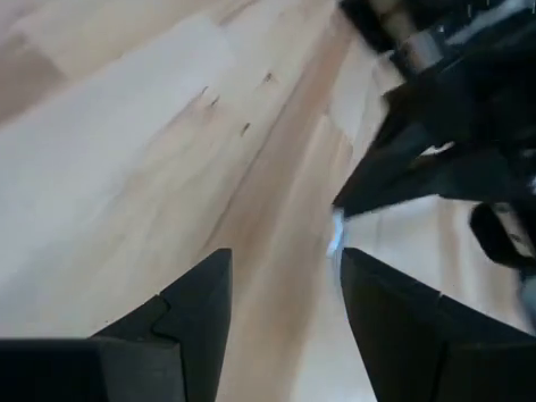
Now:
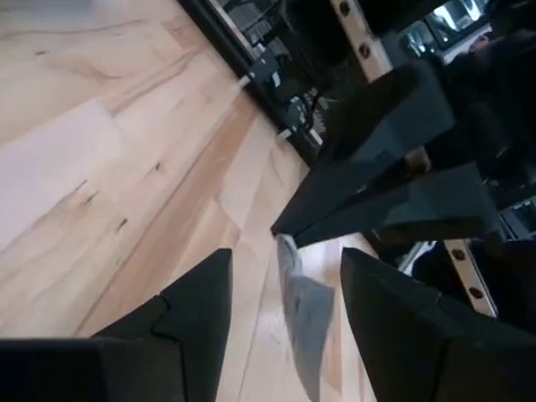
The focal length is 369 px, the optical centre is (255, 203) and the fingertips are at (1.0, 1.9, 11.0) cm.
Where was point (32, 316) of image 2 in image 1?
[182, 202]
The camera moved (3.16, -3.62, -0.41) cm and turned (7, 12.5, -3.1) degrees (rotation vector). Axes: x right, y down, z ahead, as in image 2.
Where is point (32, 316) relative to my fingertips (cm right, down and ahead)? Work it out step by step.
In image 1: (182, 202)
Lens distortion: small
Without the rotation = (182, 202) rotated by (-7, -12.5, 3.1) degrees = (91, 242)
Disparity in y = 242 - 316 = -74 px
Pixels from centre = 242 - 203 = 39 px
Depth = (focal length * move down - pixels from centre * move ahead) / disparity = (369 * (-3.62) - 39 * (-0.41)) / (-74) = (-1335.78 - (-15.99)) / (-74) = -1319.79 / (-74) = 17.8 cm
Right of the camera ≈ -10.9 cm
Down from the camera ≈ 5.5 cm
From the fingertips = (right, down, depth) - fingertips = (-10.9, 5.5, 17.8) - (1.0, 1.9, 11.0) = (-11.9, 3.6, 6.8) cm
Would the fingertips close on that exact spot? no
